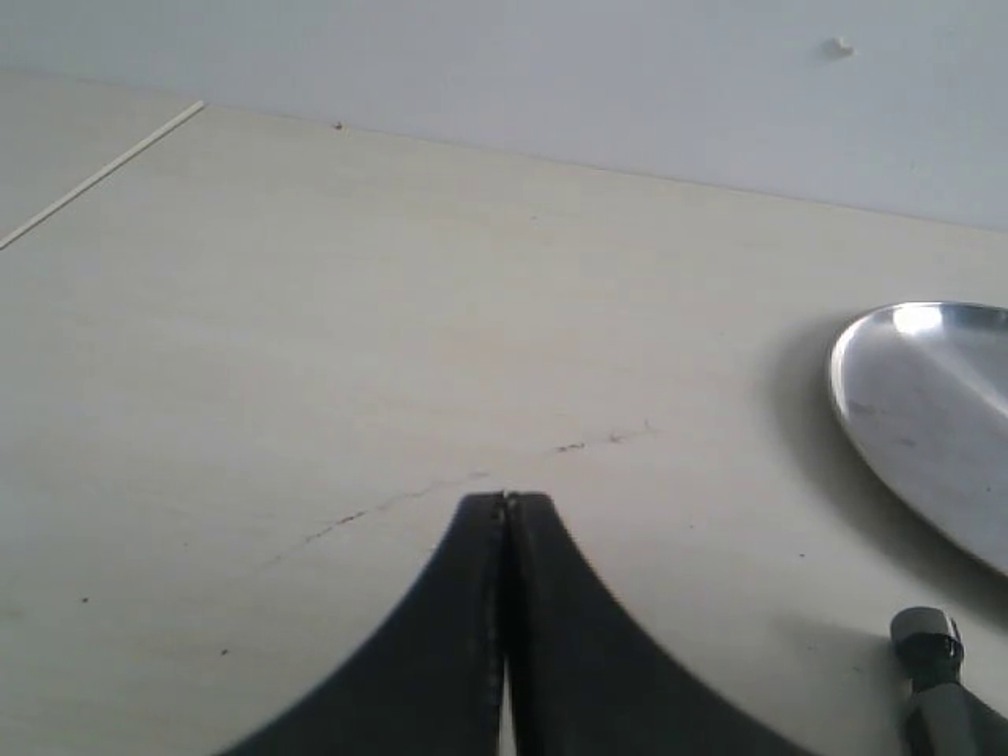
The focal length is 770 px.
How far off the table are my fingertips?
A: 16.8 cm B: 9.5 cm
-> A
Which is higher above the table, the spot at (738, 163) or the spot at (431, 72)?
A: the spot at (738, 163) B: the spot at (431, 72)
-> B
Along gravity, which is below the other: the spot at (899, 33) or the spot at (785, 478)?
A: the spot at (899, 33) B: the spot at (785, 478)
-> B
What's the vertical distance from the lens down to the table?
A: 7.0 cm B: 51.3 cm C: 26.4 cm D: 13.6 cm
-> C
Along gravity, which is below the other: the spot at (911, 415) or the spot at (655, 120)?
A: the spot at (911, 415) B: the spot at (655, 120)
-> A
